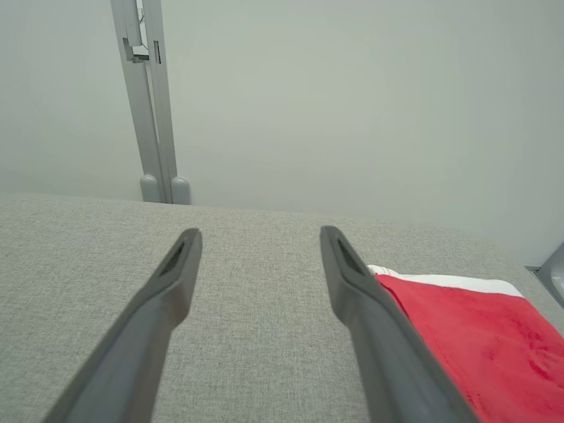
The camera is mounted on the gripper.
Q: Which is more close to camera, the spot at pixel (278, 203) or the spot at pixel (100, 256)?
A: The spot at pixel (100, 256).
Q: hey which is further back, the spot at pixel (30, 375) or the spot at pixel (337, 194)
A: Farther: the spot at pixel (337, 194)
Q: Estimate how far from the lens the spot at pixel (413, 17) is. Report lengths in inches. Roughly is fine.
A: The spot at pixel (413, 17) sits about 19 inches away.
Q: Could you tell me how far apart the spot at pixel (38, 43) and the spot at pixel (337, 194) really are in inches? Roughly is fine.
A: approx 25 inches
